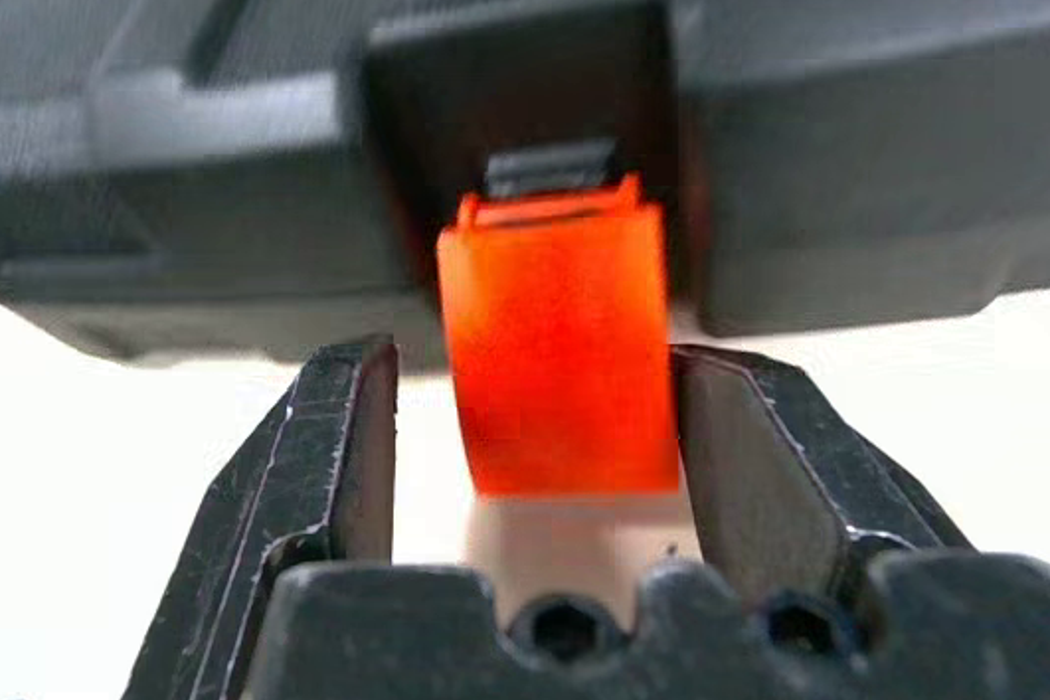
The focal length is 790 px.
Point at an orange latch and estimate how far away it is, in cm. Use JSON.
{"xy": [552, 279], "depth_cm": 9.5}
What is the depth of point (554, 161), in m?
0.09
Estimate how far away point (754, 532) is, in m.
0.08
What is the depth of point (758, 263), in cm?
9.4
